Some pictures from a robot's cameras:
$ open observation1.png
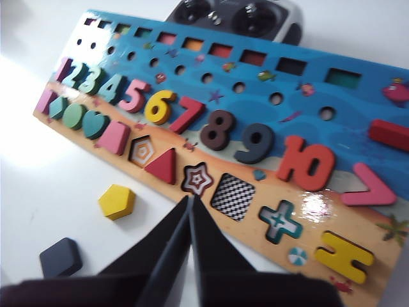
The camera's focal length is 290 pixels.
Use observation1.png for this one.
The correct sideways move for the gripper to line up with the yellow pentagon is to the left.
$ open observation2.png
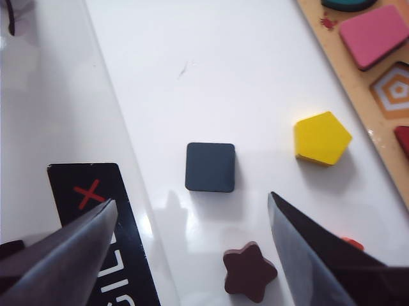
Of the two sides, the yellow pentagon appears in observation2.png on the right.
